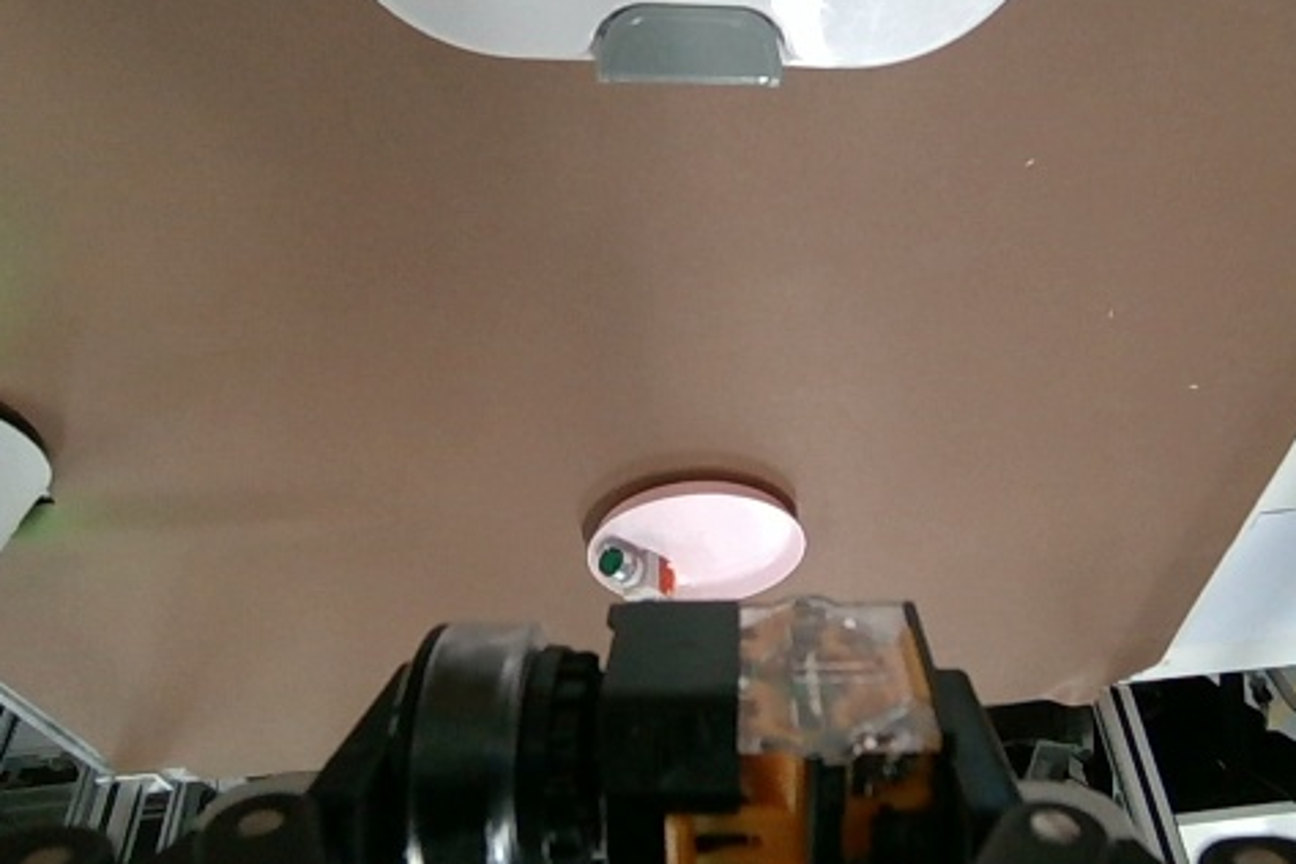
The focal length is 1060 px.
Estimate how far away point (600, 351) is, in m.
0.716
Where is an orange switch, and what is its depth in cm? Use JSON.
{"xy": [769, 731], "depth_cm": 12.0}
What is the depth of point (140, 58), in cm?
51.7
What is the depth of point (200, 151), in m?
0.561
